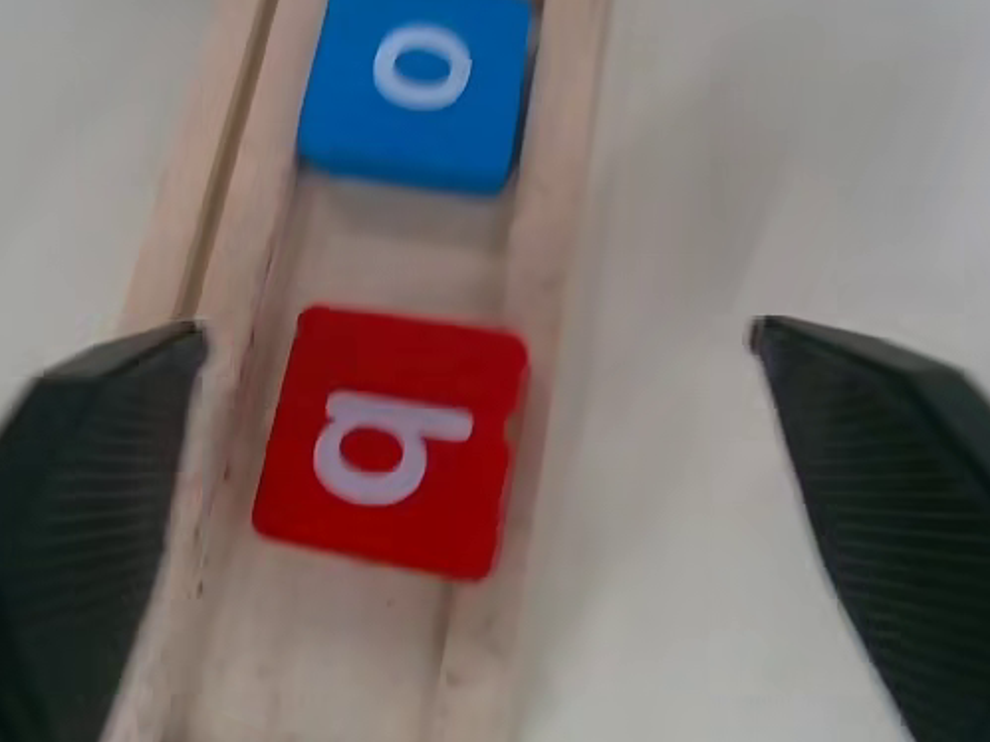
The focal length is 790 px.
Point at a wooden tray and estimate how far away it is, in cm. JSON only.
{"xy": [272, 649], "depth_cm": 11.2}
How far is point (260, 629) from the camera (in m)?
0.113
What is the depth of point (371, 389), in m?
0.107
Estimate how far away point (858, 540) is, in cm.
7.9
